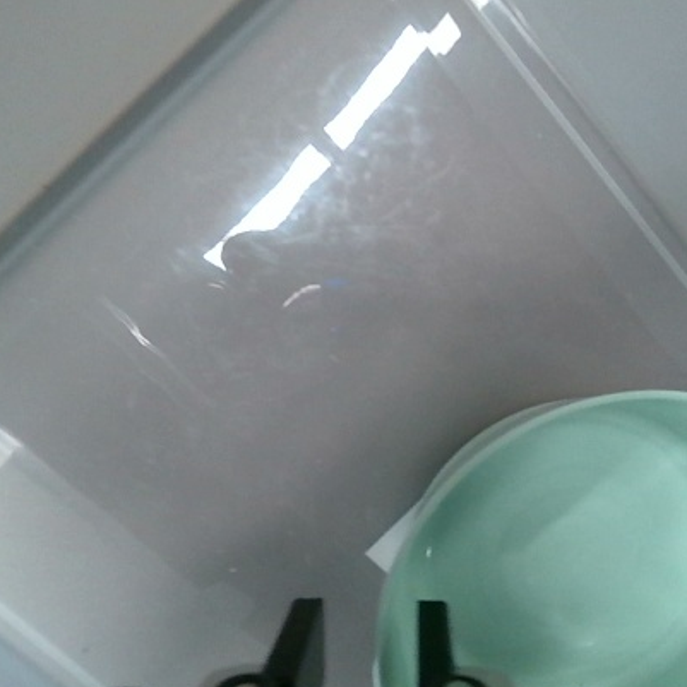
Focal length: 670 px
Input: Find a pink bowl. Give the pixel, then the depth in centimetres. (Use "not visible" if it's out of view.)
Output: not visible
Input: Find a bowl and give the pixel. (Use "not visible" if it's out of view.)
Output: (662,569)
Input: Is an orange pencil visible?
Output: No
